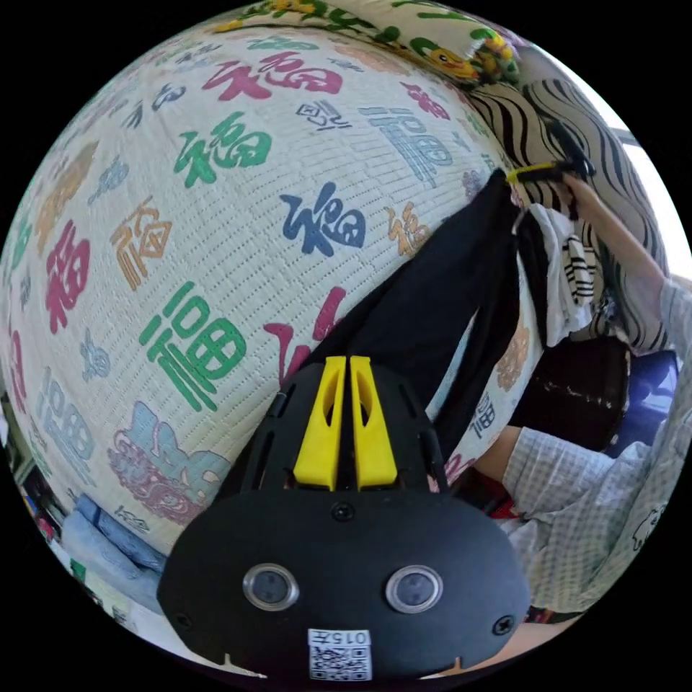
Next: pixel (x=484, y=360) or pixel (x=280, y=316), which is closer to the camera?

pixel (x=280, y=316)

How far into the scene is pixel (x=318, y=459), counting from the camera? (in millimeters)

66

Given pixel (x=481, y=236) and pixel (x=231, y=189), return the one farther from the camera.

pixel (x=481, y=236)

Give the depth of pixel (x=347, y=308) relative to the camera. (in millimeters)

182

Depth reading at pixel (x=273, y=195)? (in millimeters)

134

